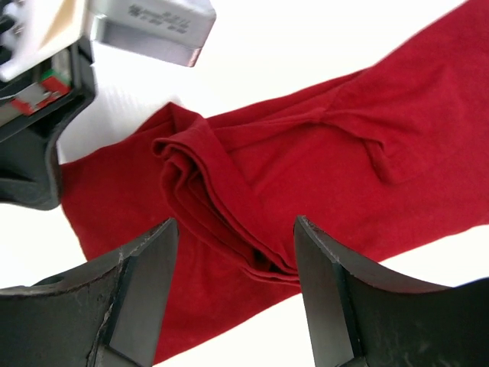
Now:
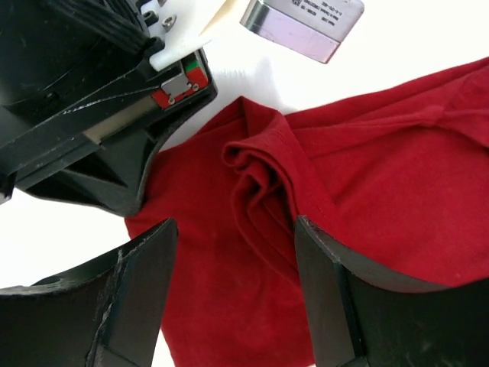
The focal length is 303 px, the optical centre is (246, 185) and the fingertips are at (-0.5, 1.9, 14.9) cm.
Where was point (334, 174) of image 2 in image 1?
[247, 164]
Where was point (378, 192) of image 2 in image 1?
[284, 176]
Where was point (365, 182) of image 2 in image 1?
[273, 169]
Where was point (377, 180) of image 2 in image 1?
[282, 166]
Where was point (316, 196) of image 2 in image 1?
[234, 181]
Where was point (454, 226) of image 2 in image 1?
[344, 200]
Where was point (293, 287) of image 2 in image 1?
[224, 258]
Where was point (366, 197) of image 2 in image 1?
[274, 181]
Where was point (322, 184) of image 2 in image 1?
[238, 172]
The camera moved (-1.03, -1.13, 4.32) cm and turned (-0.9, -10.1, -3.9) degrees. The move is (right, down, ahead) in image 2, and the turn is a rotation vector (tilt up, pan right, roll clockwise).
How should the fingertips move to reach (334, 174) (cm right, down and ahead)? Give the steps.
Same point in image 1: (247, 164)
Lens distortion: small
Corrected for the turn = (247, 164) rotated by (0.9, 10.1, 3.9) degrees = (303, 161)
Parallax in x = 303 - 334 = -31 px
Pixels from centre = 303 - 246 = 57 px
Depth = (focal length * move right - pixels from centre * move ahead) / parallax = (303 * (-1.03) - 57 * 4.32) / (-31) = (-312.09 - 246.24) / (-31) = -558.33 / (-31) = 18.0 cm
Right of the camera = (x - centre x) * depth / focal length = (334 - 246) * 18.0 / 303 = 5.2 cm
Down from the camera = (y - centre y) * depth / focal length = (174 - 185) * 18.0 / 303 = -0.7 cm
Offset = (right, down, depth) - fingertips = (5.2, -0.7, 18.0) - (-0.5, 1.9, 14.9) = (5.7, -2.6, 3.1) cm
Between the fingers? no
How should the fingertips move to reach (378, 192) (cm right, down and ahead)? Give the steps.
Same point in image 1: (284, 176)
Lens distortion: small
Corrected for the turn = (284, 176) rotated by (0.9, 10.1, 3.9) degrees = (341, 175)
Parallax in x = 341 - 378 = -37 px
Pixels from centre = 341 - 246 = 95 px
Depth = (focal length * move right - pixels from centre * move ahead) / parallax = (303 * (-1.03) - 95 * 4.32) / (-37) = (-312.09 - 410.4) / (-37) = -722.49 / (-37) = 19.5 cm
Right of the camera = (x - centre x) * depth / focal length = (378 - 246) * 19.5 / 303 = 8.5 cm
Down from the camera = (y - centre y) * depth / focal length = (192 - 185) * 19.5 / 303 = 0.5 cm
Offset = (right, down, depth) - fingertips = (8.5, 0.5, 19.5) - (-0.5, 1.9, 14.9) = (9.0, -1.4, 4.6) cm
Between the fingers? no
